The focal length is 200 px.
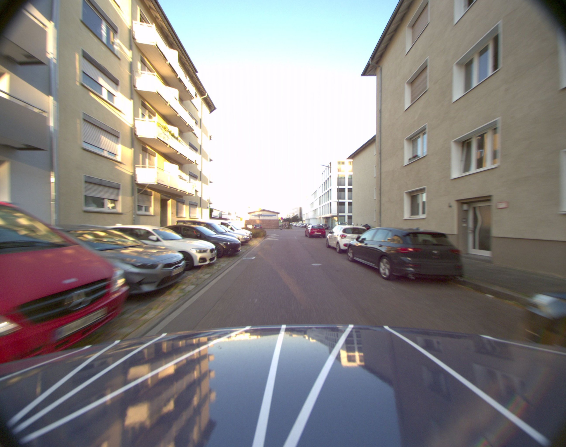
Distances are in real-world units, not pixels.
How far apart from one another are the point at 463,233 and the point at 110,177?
16.5 m

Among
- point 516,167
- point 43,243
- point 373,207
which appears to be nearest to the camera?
point 43,243

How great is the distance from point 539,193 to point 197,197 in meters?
21.9

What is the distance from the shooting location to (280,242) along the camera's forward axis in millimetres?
17720

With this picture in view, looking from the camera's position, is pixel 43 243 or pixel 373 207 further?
pixel 373 207

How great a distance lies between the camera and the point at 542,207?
208 inches

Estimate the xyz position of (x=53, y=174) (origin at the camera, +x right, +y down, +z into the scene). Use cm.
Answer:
(-876, -193, 753)

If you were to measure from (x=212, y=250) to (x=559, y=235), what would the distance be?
987 centimetres

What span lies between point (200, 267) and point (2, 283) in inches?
185

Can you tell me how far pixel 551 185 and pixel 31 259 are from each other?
10.4 meters

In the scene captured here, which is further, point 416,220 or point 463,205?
point 416,220

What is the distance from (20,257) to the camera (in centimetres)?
236

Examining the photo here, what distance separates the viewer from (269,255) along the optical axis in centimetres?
1068

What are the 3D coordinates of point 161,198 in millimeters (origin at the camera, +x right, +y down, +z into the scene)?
(-8950, -2002, 14503)

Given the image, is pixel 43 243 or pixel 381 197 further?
pixel 381 197

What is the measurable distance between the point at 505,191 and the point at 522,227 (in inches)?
47.2

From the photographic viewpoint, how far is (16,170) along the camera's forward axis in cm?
652

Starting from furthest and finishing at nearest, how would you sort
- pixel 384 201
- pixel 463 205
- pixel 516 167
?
pixel 384 201 → pixel 463 205 → pixel 516 167

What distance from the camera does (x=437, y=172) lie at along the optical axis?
29.3 feet

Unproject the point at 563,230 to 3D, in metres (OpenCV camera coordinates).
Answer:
(6.89, 0.11, 4.91)

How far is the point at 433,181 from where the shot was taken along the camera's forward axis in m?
9.14

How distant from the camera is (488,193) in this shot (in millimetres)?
6670

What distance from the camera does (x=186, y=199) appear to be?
18.2m
